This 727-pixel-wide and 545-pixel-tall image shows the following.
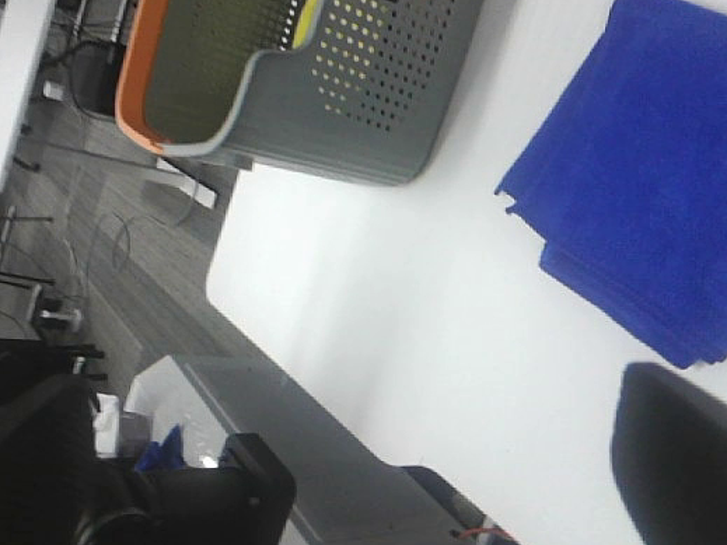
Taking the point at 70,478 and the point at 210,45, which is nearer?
the point at 70,478

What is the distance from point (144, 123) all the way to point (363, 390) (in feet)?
1.059

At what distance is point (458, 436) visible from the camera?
0.515 meters

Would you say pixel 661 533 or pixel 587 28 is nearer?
pixel 661 533

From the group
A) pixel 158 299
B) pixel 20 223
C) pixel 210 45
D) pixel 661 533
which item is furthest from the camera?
pixel 20 223

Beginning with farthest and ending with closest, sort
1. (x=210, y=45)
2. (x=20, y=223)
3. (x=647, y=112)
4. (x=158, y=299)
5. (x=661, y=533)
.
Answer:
(x=20, y=223)
(x=158, y=299)
(x=210, y=45)
(x=647, y=112)
(x=661, y=533)

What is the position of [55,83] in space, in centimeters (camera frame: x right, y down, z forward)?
(-141.8, -87.1, 317.9)

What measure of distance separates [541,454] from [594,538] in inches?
2.22

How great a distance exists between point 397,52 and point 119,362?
8.064ft

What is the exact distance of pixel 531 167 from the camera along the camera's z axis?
48.9 cm

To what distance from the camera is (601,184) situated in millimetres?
444

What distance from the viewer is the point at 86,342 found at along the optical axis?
118.40 inches

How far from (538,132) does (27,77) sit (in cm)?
182.9

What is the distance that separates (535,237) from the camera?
0.486 m

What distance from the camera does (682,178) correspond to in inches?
15.98

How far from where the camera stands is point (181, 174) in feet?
7.923

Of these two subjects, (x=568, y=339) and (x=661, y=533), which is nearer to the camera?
(x=661, y=533)

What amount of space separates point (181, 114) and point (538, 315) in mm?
408

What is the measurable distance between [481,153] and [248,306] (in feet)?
1.091

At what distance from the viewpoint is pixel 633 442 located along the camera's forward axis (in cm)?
11.6

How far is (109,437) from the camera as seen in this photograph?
1.344 metres

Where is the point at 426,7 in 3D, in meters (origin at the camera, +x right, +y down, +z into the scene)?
(0.046, -0.195, 0.510)

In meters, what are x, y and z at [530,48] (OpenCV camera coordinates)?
(0.122, -0.164, 0.511)
